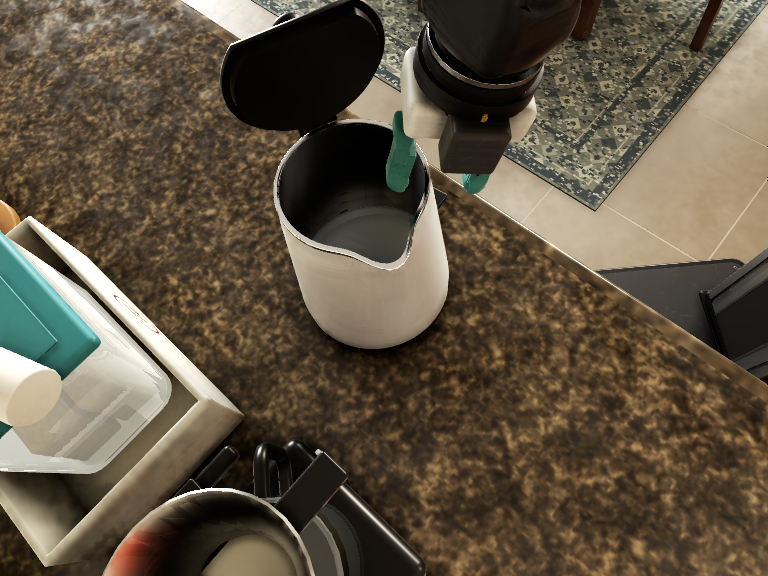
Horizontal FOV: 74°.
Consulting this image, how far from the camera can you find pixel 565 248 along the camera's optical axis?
1.544 meters

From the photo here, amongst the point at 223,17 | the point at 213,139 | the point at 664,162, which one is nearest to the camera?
the point at 213,139

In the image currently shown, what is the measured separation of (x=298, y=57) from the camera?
32.5 centimetres

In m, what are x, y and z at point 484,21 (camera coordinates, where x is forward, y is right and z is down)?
(0.218, 0.043, -0.113)

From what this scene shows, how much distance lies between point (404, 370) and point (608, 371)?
0.202 metres

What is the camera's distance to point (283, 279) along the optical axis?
57.8 cm

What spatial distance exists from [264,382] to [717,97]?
6.088 ft

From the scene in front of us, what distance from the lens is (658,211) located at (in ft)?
5.134

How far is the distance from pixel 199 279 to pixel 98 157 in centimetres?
24.3

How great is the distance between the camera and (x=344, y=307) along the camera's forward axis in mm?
443

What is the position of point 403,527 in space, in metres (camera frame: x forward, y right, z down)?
(0.469, 0.018, 0.219)

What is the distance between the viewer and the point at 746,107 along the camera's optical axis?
168.4 cm

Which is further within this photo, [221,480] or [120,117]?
[120,117]

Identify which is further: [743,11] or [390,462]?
[743,11]

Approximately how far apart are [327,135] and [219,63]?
400mm

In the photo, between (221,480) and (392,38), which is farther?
(392,38)

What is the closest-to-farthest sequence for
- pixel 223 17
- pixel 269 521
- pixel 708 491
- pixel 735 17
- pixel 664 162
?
pixel 269 521
pixel 708 491
pixel 664 162
pixel 735 17
pixel 223 17

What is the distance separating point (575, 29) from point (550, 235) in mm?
822

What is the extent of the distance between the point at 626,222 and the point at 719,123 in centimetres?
50.0

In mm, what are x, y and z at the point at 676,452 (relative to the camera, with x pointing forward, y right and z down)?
(474, 270, 152)

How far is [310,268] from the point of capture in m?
0.405

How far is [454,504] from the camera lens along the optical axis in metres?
0.473

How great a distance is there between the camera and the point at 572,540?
0.454 metres
